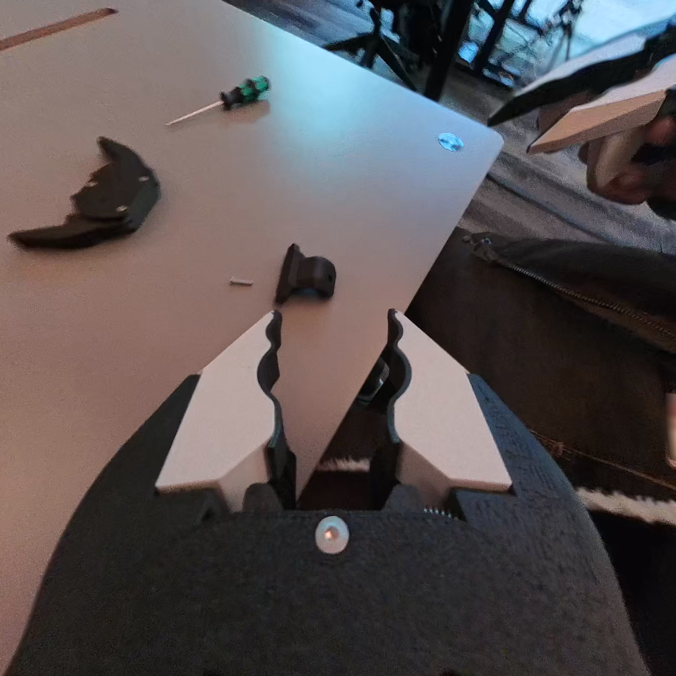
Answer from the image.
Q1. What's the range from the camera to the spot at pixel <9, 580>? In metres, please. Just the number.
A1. 0.158

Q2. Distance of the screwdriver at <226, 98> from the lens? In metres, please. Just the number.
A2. 0.345

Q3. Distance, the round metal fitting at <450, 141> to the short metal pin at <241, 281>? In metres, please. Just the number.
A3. 0.354

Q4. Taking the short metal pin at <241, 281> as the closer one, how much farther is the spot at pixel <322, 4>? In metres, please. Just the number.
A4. 1.850

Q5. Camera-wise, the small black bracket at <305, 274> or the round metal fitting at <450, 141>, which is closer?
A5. small black bracket

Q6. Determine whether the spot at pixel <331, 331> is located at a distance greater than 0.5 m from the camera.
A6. No

